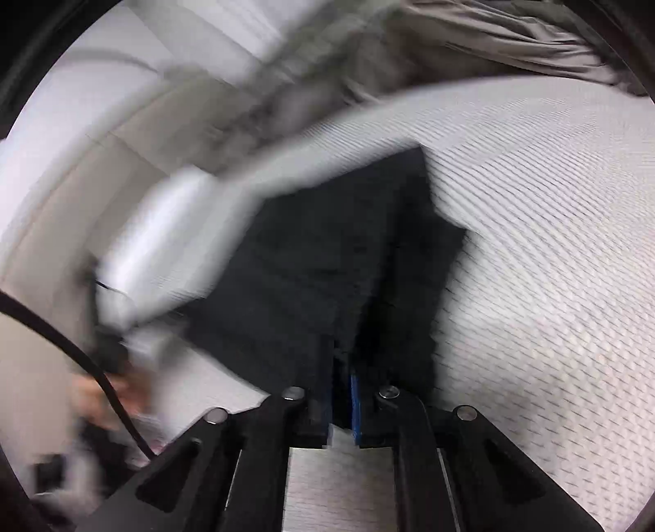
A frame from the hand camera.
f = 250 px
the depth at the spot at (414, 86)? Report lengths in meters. 0.474m
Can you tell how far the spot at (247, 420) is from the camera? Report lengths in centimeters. 6.9cm
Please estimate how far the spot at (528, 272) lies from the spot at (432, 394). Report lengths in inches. 4.5in
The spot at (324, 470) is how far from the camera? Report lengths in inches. 5.7in
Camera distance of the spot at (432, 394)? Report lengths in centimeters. 14.1cm
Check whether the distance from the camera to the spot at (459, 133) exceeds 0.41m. no
